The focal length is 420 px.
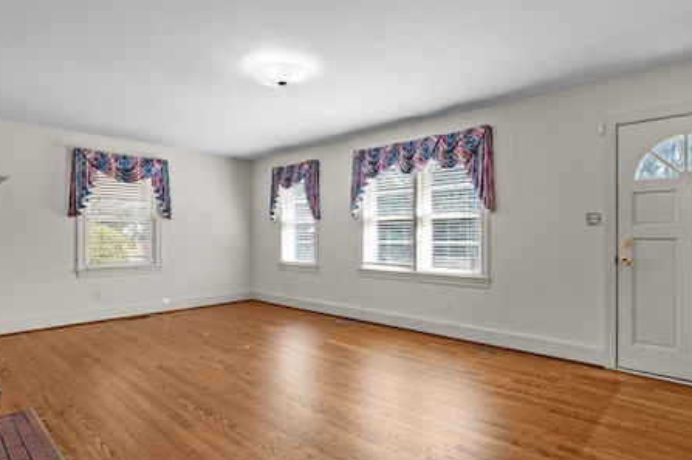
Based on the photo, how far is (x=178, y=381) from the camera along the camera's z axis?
11.2ft

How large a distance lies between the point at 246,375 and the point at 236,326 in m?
1.91

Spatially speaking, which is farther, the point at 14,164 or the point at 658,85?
the point at 14,164

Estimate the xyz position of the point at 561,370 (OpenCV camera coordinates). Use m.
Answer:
(1.77, 1.15, 3.27)

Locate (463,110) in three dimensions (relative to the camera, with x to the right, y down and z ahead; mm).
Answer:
(1249, -1249, 4311)

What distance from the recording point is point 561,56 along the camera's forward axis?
291 centimetres

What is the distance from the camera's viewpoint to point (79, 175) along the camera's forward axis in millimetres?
5602

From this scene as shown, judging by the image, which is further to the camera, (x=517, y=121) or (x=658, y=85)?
(x=517, y=121)

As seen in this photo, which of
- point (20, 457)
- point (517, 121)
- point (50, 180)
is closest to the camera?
point (20, 457)

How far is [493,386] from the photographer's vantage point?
119 inches

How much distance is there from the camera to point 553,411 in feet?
8.38

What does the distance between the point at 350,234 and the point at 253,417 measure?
327 cm

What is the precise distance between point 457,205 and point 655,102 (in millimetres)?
2043

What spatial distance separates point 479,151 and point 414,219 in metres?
1.16

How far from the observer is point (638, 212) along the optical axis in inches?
122

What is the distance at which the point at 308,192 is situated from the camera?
6.22 metres

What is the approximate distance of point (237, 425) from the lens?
8.57ft

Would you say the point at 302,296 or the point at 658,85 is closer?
the point at 658,85

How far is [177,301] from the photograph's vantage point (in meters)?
6.53

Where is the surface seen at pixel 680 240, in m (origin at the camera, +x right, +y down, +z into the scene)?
(2.50, 0.08, 2.87)

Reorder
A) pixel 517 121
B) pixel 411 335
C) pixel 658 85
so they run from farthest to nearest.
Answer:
1. pixel 411 335
2. pixel 517 121
3. pixel 658 85

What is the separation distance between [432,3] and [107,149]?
16.5ft

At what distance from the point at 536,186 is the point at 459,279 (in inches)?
50.1
